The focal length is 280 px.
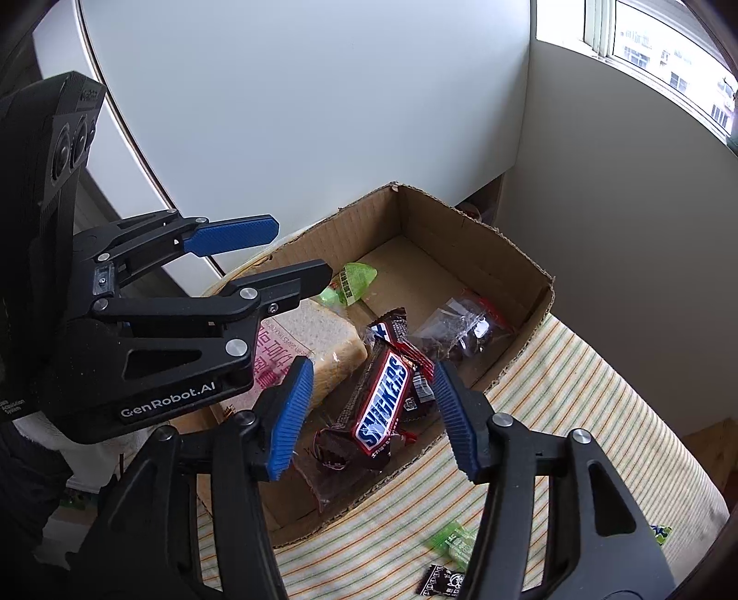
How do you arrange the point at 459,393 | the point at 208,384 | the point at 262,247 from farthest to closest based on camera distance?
the point at 262,247, the point at 459,393, the point at 208,384

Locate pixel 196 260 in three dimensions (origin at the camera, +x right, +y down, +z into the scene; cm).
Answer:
(-16.4, -2.9, 23.0)

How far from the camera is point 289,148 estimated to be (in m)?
0.233

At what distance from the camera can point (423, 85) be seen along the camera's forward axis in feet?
0.894

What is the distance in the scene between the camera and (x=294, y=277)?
12.1 cm

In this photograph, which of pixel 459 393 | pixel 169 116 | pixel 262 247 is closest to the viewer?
pixel 459 393

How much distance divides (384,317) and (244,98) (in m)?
0.212

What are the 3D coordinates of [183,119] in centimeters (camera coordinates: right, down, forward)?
(-14.2, -12.9, 15.0)

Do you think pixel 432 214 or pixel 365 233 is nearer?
pixel 432 214

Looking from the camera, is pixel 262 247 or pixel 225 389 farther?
pixel 262 247

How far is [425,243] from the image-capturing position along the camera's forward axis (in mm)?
257

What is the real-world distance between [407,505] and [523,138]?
0.659 metres

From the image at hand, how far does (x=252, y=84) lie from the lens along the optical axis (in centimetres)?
16.9

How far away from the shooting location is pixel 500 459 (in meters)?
0.061

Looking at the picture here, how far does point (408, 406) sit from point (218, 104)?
26.4 cm

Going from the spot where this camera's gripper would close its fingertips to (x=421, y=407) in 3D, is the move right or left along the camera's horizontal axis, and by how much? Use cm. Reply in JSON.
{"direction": "right", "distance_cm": 3.3}

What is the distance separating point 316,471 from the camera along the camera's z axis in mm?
139

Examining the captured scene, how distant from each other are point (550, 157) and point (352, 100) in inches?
18.25

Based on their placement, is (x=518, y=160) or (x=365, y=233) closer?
(x=365, y=233)

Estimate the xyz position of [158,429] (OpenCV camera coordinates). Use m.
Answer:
(-0.064, 0.042, 0.061)

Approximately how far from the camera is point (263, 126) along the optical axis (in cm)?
20.2

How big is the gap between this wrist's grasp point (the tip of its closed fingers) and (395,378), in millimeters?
31

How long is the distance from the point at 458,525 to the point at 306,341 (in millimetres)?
164

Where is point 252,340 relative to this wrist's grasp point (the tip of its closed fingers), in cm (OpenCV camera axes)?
(-4.0, -2.0, -4.3)

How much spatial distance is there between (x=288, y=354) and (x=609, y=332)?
0.787m

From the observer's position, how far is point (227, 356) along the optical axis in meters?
0.075

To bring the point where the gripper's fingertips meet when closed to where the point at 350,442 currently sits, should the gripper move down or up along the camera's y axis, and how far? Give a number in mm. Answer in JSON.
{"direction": "down", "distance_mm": 40}
